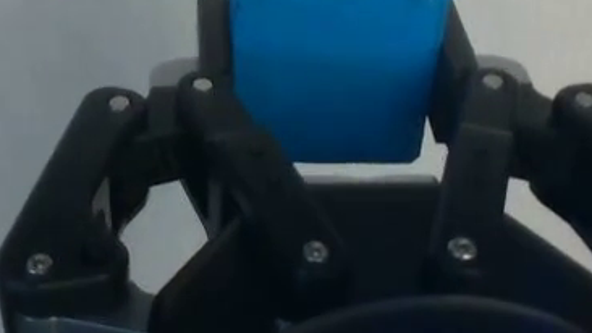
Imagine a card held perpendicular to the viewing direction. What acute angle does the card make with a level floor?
33 deg.
